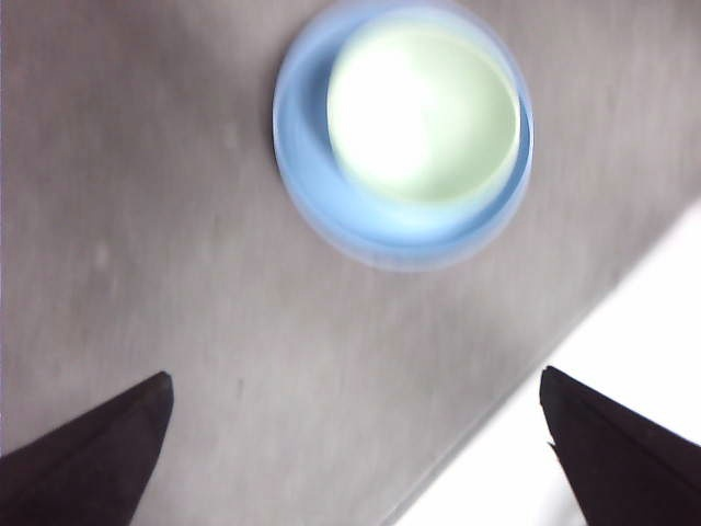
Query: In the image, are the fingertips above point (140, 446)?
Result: Yes.
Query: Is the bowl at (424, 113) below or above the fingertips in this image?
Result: In the image, the bowl at (424, 113) is above the fingertips.
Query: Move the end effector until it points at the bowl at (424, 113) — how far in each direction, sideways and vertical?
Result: Aligning the claw with the bowl at (424, 113) in the gripper's frame takes 2.0 inches to the right and 1.8 inches up.
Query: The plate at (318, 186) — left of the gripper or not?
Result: yes
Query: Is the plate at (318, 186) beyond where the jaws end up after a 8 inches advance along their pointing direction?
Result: yes
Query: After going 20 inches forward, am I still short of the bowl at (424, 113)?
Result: no
